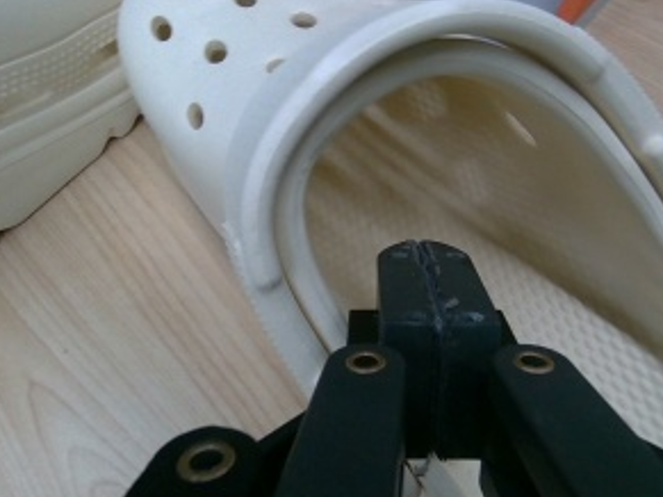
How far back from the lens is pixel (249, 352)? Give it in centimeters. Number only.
17.7
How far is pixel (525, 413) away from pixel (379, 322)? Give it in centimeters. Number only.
2.9
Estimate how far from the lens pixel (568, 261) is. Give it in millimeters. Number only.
163
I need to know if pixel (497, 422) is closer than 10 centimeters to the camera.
yep
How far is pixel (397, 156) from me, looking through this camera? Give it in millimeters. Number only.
188
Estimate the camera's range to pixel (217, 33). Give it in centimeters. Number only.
14.0
